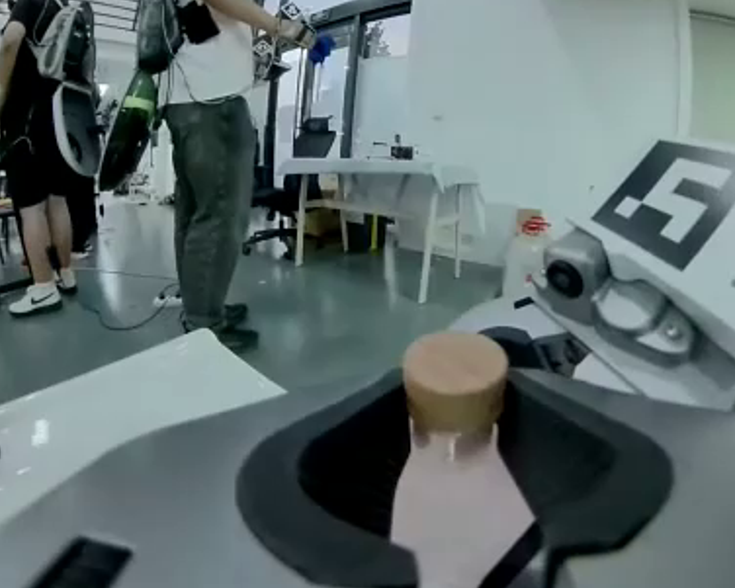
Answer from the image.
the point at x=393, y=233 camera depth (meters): 2.90
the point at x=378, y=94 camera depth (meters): 2.88
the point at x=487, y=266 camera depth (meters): 2.24
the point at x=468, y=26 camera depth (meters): 1.78
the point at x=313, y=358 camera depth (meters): 1.25
